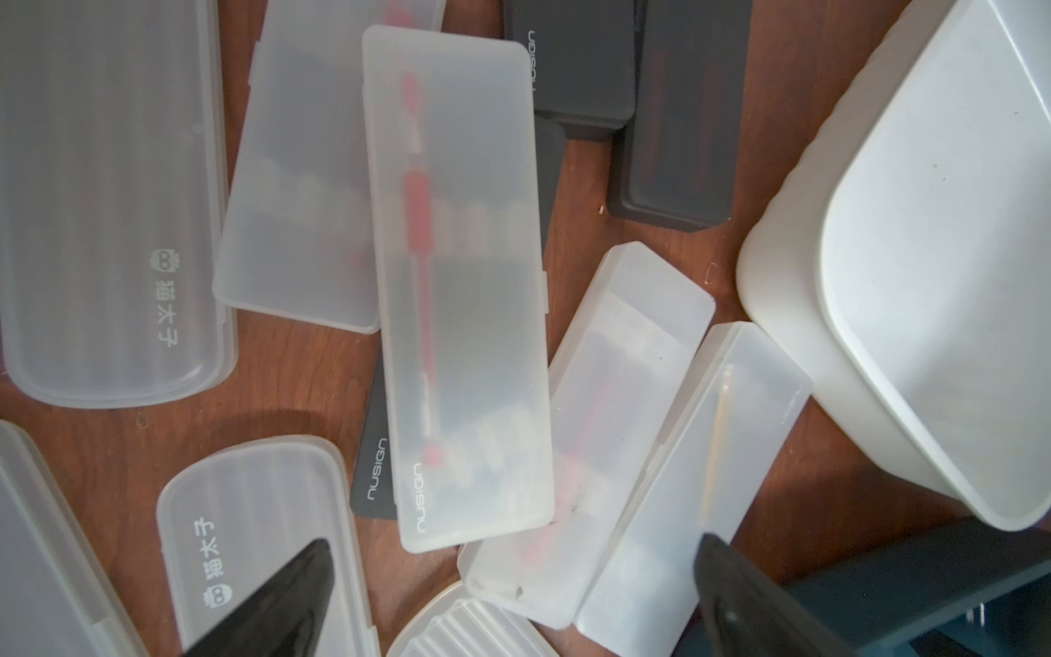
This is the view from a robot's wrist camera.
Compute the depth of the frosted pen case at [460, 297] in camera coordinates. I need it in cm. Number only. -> 16.1
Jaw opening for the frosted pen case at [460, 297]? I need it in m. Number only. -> 0.073
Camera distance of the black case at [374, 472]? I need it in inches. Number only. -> 6.8
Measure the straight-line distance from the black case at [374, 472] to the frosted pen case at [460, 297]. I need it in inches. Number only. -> 3.4
